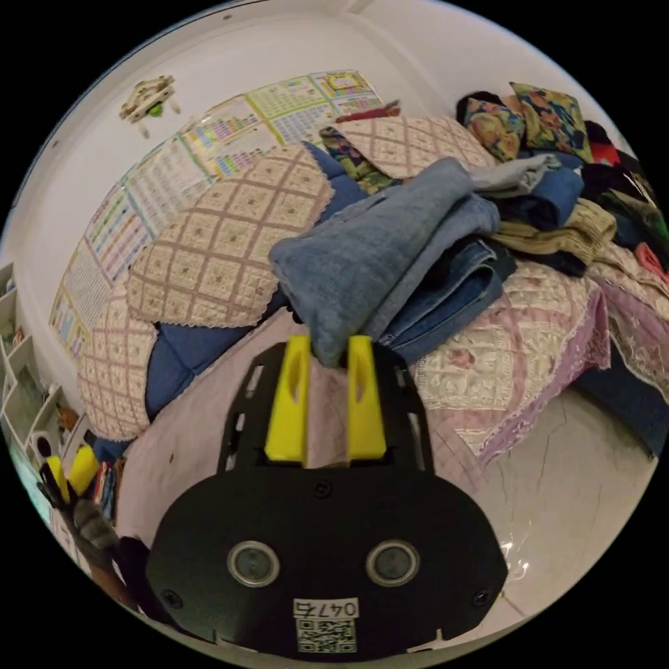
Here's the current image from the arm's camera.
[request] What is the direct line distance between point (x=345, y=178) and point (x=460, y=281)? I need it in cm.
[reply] 98.7 cm
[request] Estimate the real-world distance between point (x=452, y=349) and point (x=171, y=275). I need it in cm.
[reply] 115.1 cm
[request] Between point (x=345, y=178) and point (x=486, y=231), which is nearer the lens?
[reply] point (x=486, y=231)
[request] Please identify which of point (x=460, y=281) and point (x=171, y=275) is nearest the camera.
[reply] point (x=460, y=281)
